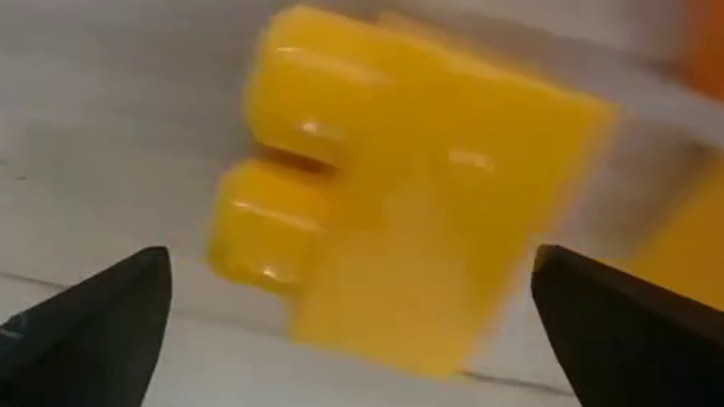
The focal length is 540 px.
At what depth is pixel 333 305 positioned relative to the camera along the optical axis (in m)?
0.106

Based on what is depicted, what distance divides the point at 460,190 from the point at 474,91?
0.058 feet

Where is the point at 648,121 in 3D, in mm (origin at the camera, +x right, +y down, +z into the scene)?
(63, -18, 123)

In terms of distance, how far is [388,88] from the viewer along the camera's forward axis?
8.8 centimetres

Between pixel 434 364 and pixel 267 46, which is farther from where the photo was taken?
pixel 434 364

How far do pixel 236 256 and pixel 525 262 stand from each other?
5.4 cm

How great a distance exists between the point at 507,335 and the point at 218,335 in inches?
3.06

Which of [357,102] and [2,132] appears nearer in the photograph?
[357,102]

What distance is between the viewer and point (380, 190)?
0.095 metres

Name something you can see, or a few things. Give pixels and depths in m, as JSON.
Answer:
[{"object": "yellow block", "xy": [408, 233], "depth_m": 0.099}]

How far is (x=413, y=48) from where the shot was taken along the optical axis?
0.087 meters

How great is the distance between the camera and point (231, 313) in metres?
0.142

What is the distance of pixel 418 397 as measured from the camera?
159 millimetres

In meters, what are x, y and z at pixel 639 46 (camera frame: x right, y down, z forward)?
(0.057, -0.033, 0.115)

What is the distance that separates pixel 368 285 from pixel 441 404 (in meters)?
0.074

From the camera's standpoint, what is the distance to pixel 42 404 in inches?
2.41

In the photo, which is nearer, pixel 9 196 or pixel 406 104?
pixel 406 104

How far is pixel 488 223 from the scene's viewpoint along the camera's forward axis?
99 millimetres
